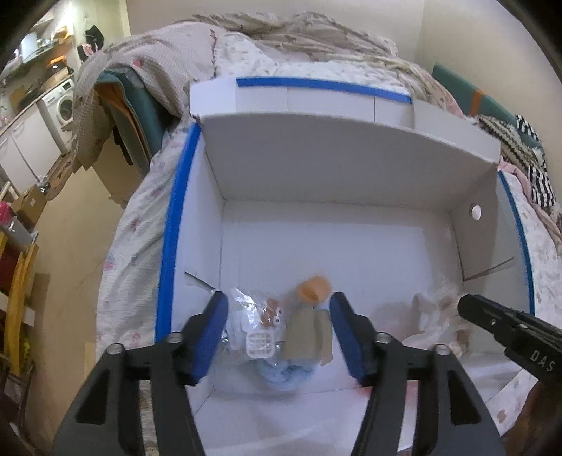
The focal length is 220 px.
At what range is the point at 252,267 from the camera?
0.224 metres

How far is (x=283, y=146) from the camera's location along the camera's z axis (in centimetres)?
16.4

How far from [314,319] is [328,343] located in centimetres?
2.3

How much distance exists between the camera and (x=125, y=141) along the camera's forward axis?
0.356m

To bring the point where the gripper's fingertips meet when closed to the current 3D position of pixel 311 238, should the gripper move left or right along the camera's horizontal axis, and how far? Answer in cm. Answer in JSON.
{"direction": "right", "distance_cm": 3.6}

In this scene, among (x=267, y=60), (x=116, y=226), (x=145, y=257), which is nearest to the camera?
(x=145, y=257)

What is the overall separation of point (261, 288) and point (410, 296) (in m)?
0.172

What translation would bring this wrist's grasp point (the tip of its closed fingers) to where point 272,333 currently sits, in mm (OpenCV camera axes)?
(-4, 37, 23)

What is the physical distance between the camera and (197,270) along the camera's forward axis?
0.149 meters

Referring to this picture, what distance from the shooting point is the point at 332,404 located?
15.1 cm

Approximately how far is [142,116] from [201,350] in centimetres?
45.1

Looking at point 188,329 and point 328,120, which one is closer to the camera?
point 188,329

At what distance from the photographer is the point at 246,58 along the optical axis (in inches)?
22.62

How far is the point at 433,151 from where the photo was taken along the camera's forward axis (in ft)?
0.494

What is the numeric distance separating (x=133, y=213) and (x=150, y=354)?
0.903ft

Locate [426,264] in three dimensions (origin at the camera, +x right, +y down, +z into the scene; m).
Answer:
(0.188, 0.033, 0.227)

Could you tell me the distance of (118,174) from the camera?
65.2 centimetres

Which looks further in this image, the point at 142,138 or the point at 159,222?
the point at 142,138

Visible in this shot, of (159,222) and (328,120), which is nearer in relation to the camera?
(328,120)

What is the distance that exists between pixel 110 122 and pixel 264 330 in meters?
0.554

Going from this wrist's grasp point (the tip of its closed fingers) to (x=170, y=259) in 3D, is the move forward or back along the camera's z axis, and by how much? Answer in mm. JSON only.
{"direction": "back", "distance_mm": 24}

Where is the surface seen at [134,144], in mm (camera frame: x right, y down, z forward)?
(-311, -204, 360)

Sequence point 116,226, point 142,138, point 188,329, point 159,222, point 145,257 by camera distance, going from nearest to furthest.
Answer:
point 188,329 < point 145,257 < point 159,222 < point 142,138 < point 116,226

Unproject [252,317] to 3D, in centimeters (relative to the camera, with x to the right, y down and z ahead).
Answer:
(-2.0, 6.0, 15.6)

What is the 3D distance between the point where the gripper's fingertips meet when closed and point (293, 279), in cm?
9.1

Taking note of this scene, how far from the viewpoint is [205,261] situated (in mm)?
170

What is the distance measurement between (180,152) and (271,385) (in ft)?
1.261
